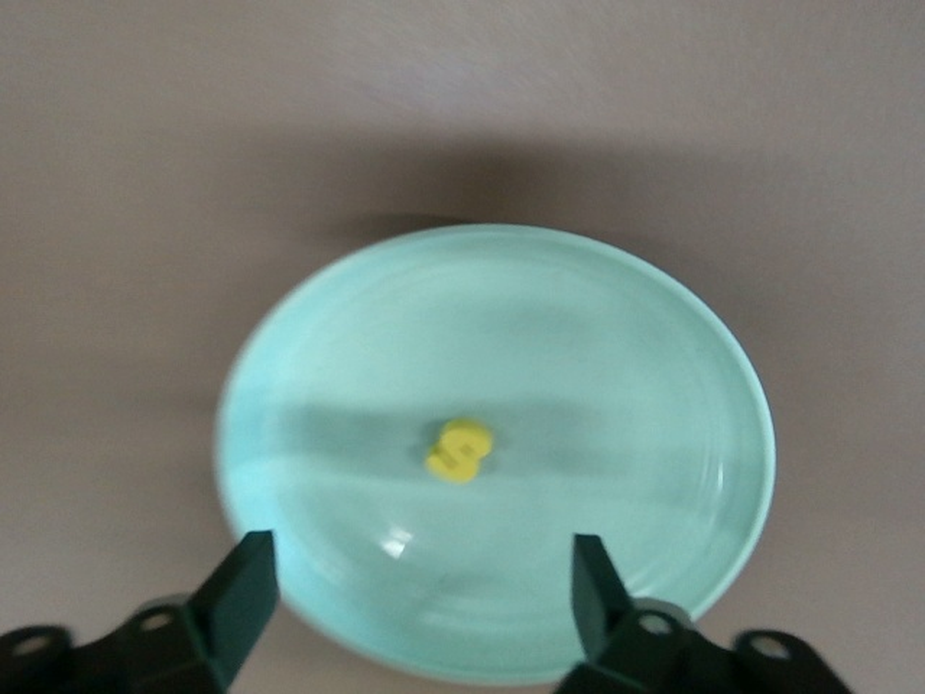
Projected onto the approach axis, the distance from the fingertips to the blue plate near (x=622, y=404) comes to 50 mm.
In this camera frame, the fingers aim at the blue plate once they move up.
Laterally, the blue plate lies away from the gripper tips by 70 mm right.
